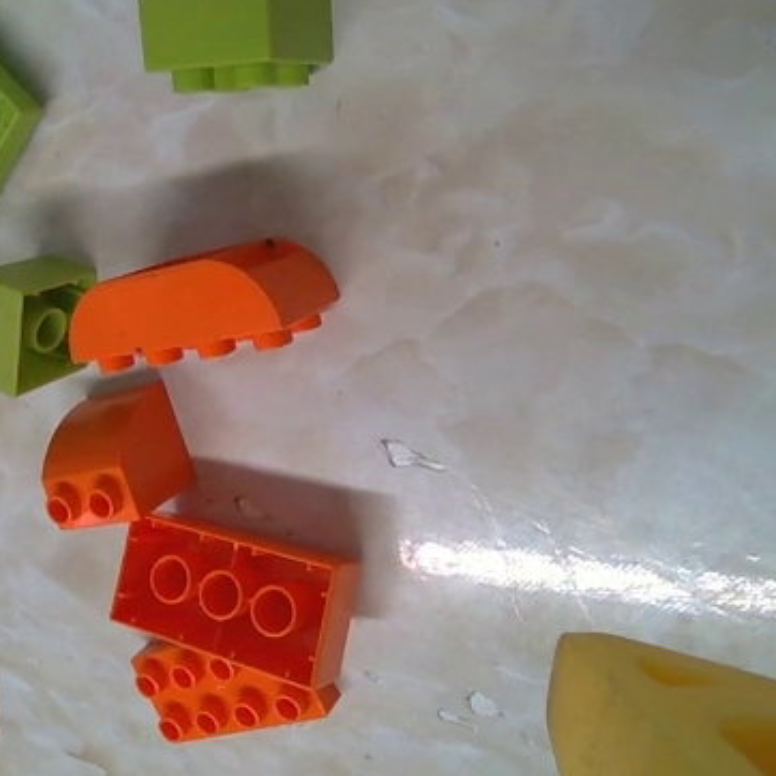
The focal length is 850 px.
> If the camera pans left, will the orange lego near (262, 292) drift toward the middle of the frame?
yes
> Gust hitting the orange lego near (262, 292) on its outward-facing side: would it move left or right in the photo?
right
